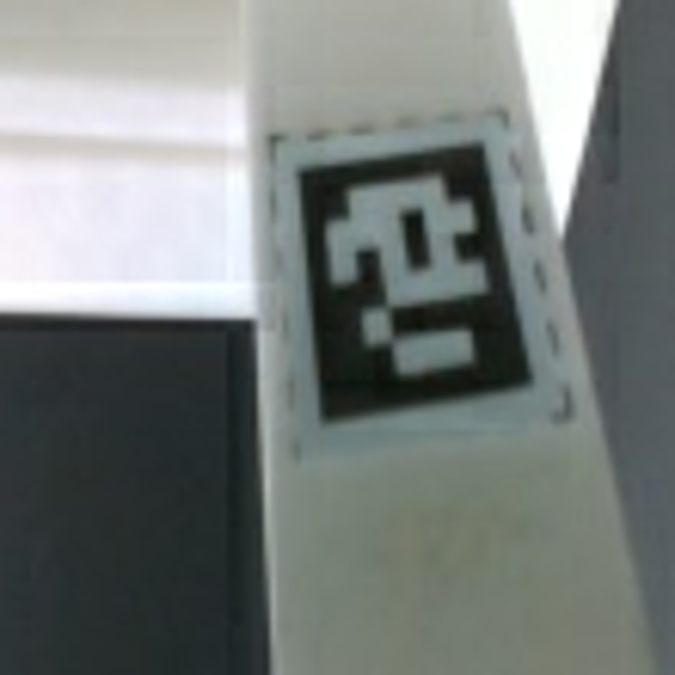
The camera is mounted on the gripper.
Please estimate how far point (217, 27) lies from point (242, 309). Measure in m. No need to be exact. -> Between point (217, 27) and point (242, 309), the distance is 0.03 m.
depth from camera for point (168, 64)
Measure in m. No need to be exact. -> The distance between the camera and point (168, 64) comes out to 0.16 m.
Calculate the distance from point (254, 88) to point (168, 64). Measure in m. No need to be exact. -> A string stretched from point (254, 88) to point (168, 64) would measure 0.06 m.
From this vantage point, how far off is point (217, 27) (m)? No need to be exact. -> The distance from the camera to point (217, 27) is 0.17 m.
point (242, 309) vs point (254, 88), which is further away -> Comparing point (254, 88) and point (242, 309), the more distant object is point (242, 309).
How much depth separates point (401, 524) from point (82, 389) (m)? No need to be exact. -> With point (401, 524) set to zero depth, point (82, 389) sits at 0.14 m.
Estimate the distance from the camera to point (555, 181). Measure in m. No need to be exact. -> Point (555, 181) has a depth from the camera of 0.18 m.
